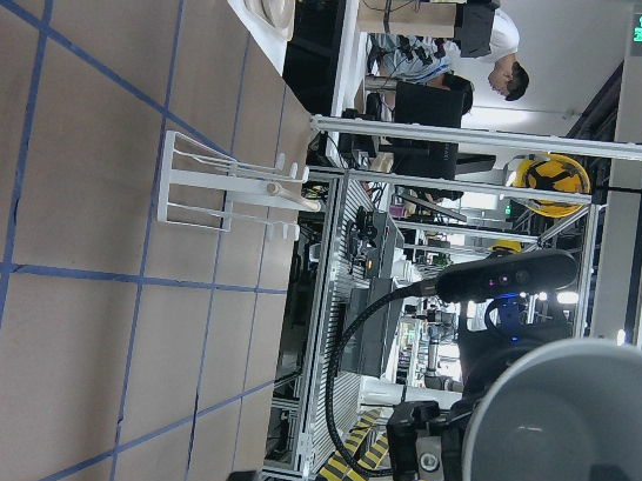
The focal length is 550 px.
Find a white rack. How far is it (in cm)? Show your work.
Location: (243, 182)
Edges: (160, 175), (303, 196)
Span in pixels = sqrt((303 - 160)^2 + (196 - 175)^2) = 145 px
True span: about 21.7 cm
Distance from the camera = focal length * true span / span in pixels = 550 * 21.7 / 145 = 82.3 cm
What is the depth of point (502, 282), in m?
0.331
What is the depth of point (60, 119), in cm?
57.2
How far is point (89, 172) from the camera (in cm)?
63.0
